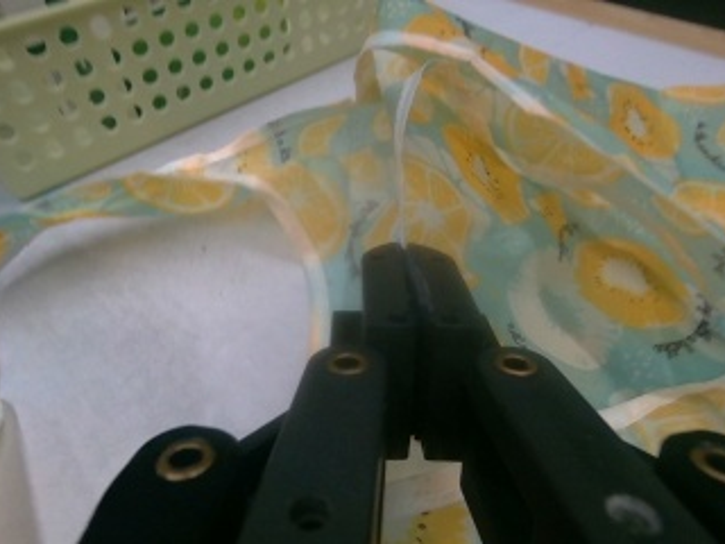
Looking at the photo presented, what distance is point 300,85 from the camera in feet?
1.06

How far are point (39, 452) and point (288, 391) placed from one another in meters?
0.08

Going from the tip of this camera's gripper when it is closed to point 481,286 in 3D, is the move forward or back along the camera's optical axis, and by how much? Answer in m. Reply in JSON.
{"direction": "forward", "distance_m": 0.070}

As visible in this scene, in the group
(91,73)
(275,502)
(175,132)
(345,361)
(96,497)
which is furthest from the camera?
(175,132)

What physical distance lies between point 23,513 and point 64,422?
2.9 centimetres

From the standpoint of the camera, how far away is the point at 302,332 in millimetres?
188

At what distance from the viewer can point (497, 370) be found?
0.231 feet

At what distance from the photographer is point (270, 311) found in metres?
0.20

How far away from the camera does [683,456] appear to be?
57mm

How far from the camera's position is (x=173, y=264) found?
217 mm

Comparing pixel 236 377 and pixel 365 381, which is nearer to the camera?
pixel 365 381

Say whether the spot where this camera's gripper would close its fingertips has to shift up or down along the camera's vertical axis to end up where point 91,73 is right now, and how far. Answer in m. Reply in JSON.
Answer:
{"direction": "up", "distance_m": 0.103}

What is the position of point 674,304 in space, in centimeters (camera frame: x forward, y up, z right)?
(17.6, -1.2, 11.2)

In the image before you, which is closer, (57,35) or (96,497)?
(96,497)

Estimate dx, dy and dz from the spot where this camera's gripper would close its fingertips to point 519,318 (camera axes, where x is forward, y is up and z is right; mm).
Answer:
(69, -11, 49)

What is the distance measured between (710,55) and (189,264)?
36.8cm

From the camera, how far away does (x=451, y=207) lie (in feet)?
0.59

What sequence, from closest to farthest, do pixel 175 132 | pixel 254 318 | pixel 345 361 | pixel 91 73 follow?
pixel 345 361
pixel 254 318
pixel 91 73
pixel 175 132

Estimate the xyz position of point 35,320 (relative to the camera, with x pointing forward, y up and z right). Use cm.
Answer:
(20.1, -2.0, -13.4)

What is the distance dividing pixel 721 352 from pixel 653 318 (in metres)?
0.02

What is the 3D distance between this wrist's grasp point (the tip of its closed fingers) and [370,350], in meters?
0.04

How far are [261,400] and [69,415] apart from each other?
68 millimetres

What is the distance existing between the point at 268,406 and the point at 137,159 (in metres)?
0.18

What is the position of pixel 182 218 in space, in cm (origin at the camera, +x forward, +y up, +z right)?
(23.7, 2.6, -8.7)

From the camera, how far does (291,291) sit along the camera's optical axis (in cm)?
20.2

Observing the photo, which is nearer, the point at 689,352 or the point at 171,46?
the point at 689,352

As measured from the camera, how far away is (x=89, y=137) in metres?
0.26
